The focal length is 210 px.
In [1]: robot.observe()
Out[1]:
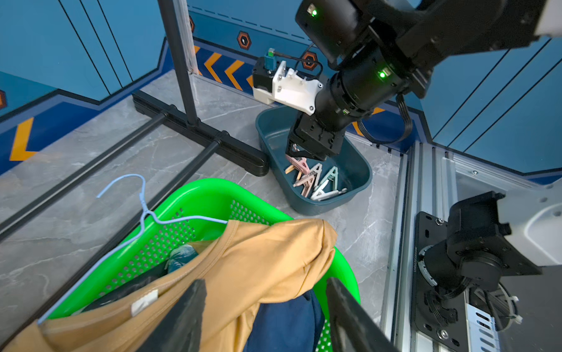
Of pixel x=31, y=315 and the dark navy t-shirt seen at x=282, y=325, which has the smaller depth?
Going with the dark navy t-shirt seen at x=282, y=325.
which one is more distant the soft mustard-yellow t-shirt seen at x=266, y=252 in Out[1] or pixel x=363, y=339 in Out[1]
The soft mustard-yellow t-shirt seen at x=266, y=252 in Out[1] is the more distant one.
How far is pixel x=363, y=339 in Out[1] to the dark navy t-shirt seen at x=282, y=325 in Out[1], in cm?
I get 18.5 centimetres.
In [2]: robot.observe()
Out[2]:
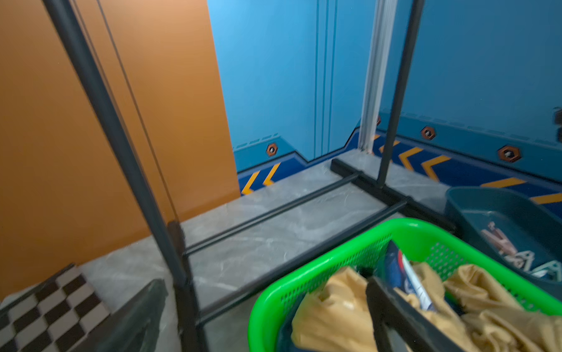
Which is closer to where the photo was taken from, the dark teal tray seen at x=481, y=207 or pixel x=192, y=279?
Pixel x=192, y=279 is in front.
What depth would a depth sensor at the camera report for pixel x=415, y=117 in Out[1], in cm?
53.1 centimetres from the camera.
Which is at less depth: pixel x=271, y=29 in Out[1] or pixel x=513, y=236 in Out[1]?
It looks like pixel x=513, y=236 in Out[1] is nearer.
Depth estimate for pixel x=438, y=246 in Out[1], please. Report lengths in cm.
The depth is 34.4 centimetres.
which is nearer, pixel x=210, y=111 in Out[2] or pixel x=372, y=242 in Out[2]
Looks like pixel x=372, y=242 in Out[2].
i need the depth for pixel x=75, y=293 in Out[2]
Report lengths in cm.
About 38.6 centimetres from the camera.
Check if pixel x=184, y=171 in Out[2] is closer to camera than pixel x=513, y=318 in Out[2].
No.
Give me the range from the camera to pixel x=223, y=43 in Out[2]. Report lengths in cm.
About 49.6 centimetres from the camera.
